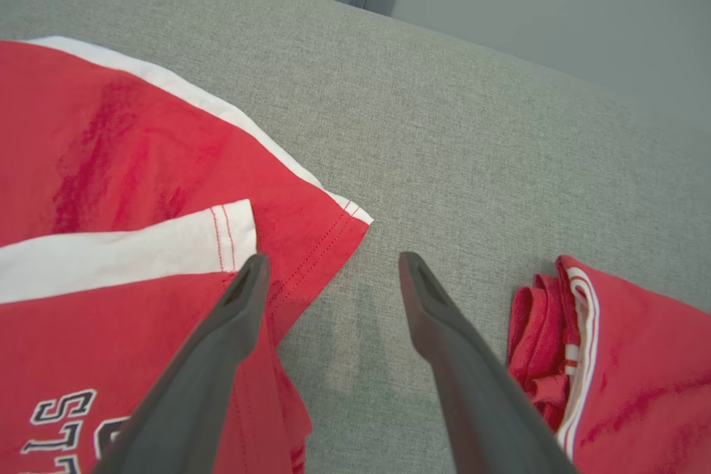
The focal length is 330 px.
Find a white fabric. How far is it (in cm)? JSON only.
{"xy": [59, 264], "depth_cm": 12.8}
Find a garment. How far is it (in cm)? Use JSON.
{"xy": [627, 359], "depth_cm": 17.3}
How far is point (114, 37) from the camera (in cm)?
20.0
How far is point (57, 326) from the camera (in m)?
0.127
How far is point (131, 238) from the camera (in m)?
0.135
